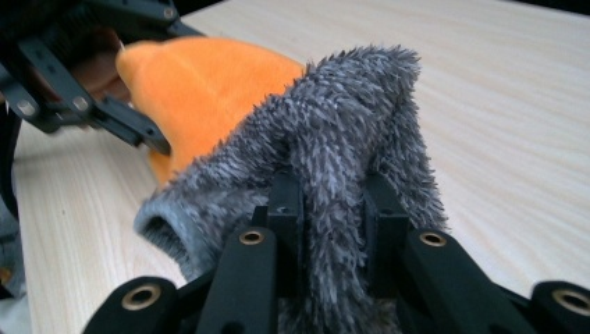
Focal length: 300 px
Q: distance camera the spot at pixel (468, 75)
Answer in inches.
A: 12.0 inches.
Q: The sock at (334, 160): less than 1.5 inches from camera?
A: No.
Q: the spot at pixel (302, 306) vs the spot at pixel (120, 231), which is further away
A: The spot at pixel (120, 231).
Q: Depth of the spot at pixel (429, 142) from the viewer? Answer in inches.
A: 9.8 inches.
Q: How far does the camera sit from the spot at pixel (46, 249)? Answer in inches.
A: 8.8 inches.
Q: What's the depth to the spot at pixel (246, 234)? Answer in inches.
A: 2.7 inches.
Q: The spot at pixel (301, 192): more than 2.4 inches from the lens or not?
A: Yes.
